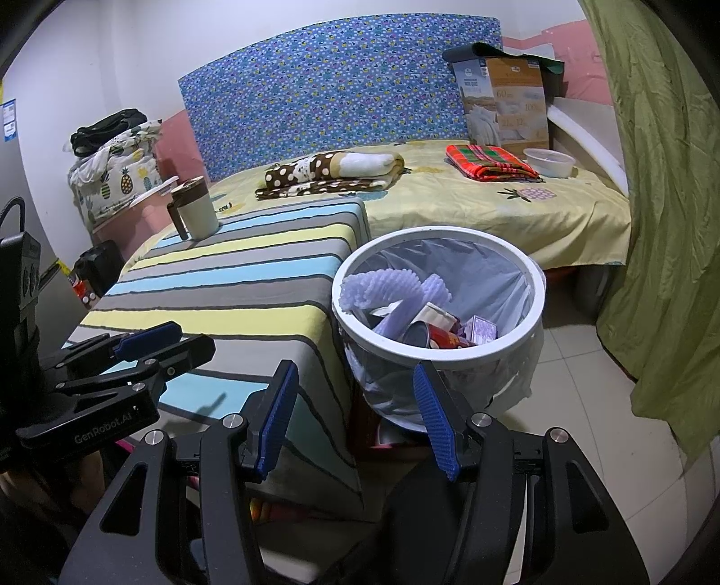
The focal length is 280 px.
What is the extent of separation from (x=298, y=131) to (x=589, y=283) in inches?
63.28

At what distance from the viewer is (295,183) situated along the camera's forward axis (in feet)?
2.97

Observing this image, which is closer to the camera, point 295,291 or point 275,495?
point 275,495

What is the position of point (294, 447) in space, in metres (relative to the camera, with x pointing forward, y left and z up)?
(0.205, 0.048, -0.124)

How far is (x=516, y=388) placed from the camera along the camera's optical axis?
0.26 metres

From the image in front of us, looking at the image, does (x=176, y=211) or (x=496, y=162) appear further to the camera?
(x=496, y=162)

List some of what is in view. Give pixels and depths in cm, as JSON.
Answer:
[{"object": "white-rimmed trash bin", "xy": [383, 344], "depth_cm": 23.1}, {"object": "red can", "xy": [443, 338], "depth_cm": 25.1}, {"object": "brown-and-cream lidded mug", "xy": [196, 212], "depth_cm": 52.0}, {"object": "striped table", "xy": [234, 279], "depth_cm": 38.3}]

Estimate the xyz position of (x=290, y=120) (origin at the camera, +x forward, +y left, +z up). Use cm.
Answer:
(132.3, 35.7, 102.2)

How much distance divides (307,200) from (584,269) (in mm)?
1008

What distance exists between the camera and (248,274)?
1.264ft

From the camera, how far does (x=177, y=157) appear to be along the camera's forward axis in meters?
1.43

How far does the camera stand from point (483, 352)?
0.667 ft

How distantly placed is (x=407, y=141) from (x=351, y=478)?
1571 mm

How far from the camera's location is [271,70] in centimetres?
111.4

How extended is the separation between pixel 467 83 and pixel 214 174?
1594mm

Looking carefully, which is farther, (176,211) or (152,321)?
(176,211)

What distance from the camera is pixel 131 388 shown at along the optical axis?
9.0 cm

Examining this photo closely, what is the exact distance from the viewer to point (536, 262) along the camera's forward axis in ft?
2.03
